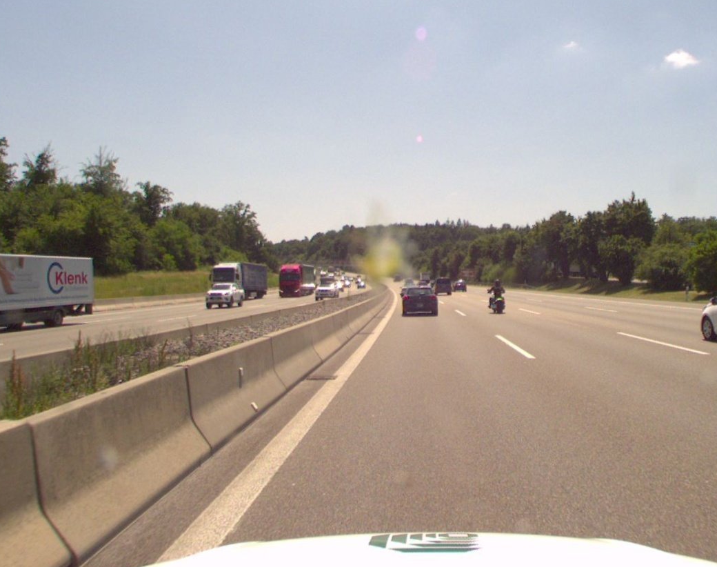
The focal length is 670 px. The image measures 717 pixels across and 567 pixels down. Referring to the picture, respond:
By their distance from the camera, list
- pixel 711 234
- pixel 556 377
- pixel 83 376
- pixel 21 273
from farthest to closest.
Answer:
pixel 711 234 > pixel 21 273 > pixel 556 377 > pixel 83 376

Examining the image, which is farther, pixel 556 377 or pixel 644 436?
pixel 556 377

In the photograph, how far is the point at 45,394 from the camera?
6.99 meters

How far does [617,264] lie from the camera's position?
72.9m

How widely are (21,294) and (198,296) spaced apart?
49.9 meters

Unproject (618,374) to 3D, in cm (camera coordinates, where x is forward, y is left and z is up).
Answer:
(1040, -420, -145)

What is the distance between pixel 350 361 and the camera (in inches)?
534

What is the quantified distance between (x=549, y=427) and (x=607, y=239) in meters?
72.5

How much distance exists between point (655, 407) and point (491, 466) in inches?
131

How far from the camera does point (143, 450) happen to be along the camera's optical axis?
5172 millimetres

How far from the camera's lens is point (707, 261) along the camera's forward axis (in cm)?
5110

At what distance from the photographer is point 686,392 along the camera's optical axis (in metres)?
8.63

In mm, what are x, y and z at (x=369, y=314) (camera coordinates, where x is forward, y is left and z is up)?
(29228, -632, -1321)

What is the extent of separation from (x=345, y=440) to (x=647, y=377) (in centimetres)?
570

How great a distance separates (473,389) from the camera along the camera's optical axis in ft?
31.3

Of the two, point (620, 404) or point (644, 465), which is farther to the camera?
point (620, 404)

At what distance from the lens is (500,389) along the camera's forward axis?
949cm

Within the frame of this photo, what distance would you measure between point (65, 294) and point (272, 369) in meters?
23.9

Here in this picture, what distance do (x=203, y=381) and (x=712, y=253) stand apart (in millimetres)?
52884

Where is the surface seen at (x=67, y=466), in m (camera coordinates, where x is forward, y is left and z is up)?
(4.16, 1.71, -1.08)

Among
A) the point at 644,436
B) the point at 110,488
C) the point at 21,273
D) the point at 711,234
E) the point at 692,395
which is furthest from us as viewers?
the point at 711,234

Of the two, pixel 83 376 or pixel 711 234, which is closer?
pixel 83 376

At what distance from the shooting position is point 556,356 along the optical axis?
1326 cm
